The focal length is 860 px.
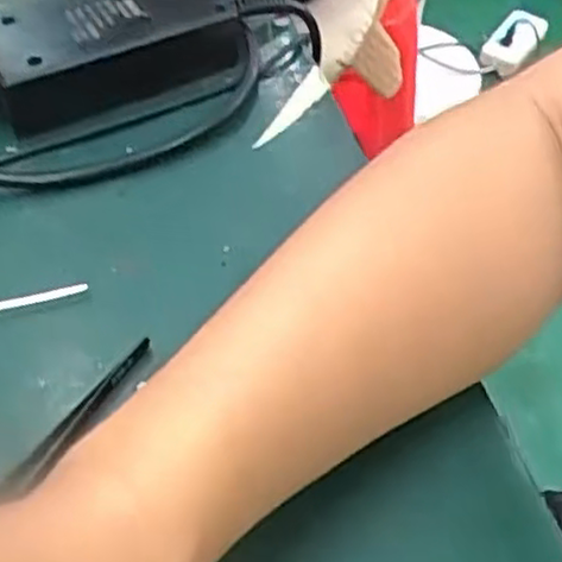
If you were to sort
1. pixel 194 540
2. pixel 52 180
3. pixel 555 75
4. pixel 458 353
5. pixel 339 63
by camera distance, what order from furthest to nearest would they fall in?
pixel 339 63 > pixel 52 180 > pixel 555 75 > pixel 458 353 > pixel 194 540

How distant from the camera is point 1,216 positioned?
0.370 metres

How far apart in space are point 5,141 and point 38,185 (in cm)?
3.4

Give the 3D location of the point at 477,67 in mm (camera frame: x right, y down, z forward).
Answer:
(361, -392, 1600)

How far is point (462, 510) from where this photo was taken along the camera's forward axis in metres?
0.294

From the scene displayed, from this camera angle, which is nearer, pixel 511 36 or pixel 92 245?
pixel 92 245

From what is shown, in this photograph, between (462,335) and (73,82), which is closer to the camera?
(462,335)

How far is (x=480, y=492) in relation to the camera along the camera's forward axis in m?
0.297

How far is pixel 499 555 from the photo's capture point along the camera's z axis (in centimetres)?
28.5

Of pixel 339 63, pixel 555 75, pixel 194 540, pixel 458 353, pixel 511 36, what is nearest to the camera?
pixel 194 540

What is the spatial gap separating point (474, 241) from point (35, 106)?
0.207 metres

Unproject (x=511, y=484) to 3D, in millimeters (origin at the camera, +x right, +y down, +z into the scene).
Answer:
(81, 72, 299)

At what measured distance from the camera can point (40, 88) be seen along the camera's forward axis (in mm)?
389

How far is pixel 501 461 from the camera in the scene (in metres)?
0.303

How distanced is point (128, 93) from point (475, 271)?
0.621 feet

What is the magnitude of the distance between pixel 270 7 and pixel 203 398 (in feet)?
0.908

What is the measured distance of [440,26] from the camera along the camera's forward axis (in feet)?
5.205

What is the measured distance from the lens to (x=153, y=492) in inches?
8.12

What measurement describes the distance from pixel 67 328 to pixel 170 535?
149 mm

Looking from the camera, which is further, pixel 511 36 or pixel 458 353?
pixel 511 36

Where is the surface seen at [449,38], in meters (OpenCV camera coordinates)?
(0.307, -0.440, 1.585)

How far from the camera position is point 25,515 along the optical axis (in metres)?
0.204

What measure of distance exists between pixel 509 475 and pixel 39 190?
0.227 metres
